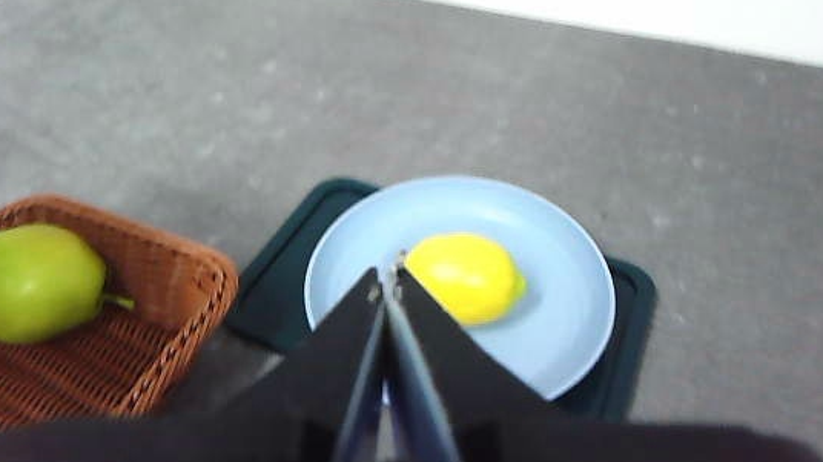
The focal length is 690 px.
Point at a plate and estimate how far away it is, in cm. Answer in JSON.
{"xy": [575, 300], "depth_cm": 45.9}
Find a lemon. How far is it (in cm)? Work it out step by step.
Location: (467, 277)
Endpoints: (433, 237), (508, 312)
Span in the image = √((508 - 433)² + (312 - 237)²) = 106 px
True span ≈ 6.5 cm
Distance = focal length · true span / span in the image = 690 · 6.5 / 106 = 42.3 cm
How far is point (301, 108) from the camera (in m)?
0.683
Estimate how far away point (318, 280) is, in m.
0.467
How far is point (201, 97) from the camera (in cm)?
70.7
